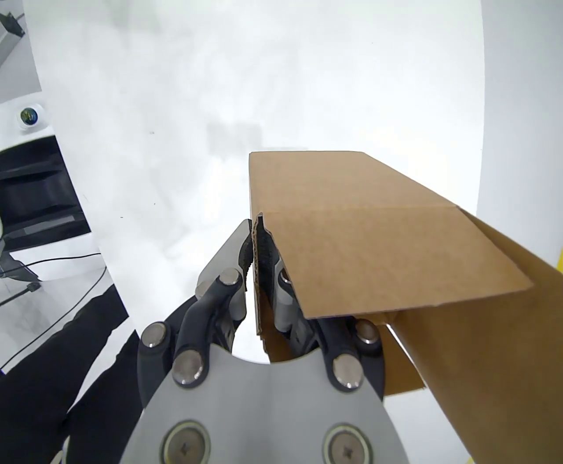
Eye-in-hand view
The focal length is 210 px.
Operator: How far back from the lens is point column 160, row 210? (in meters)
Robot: 0.301 m.
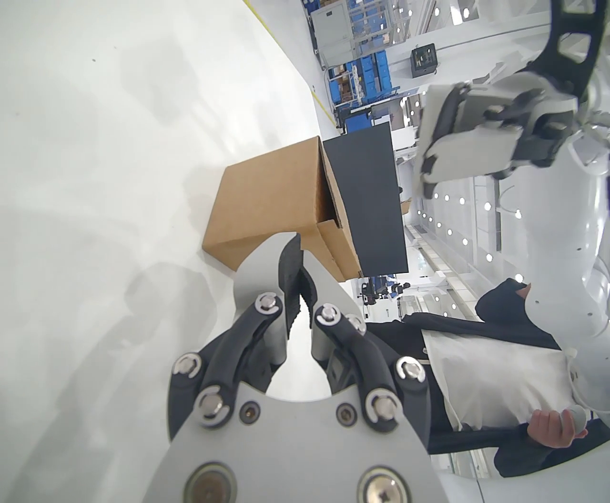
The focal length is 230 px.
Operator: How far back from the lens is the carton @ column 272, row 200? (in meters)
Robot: 0.137 m.
